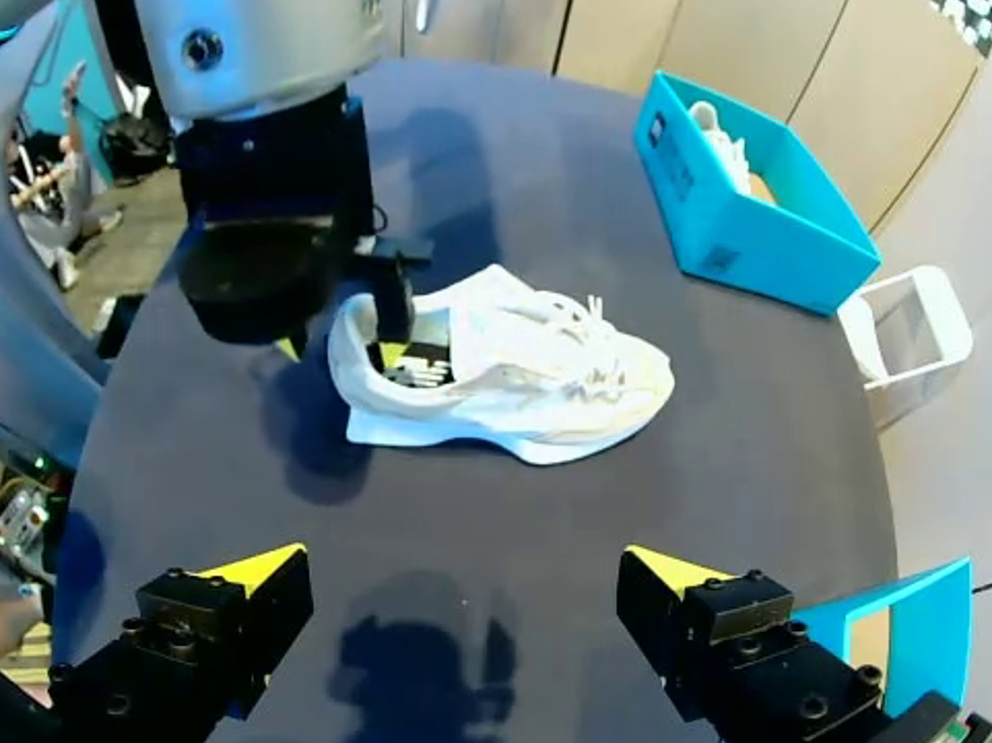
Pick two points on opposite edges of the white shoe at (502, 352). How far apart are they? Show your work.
Real size: about 12.4 cm
Endpoints: (492, 442), (511, 276)
Size in pixels = sqrt((511 - 492)^2 + (442 - 276)^2) = 167 px
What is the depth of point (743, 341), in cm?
44.6
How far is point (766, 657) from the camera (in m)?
0.058
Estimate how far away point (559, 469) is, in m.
0.359
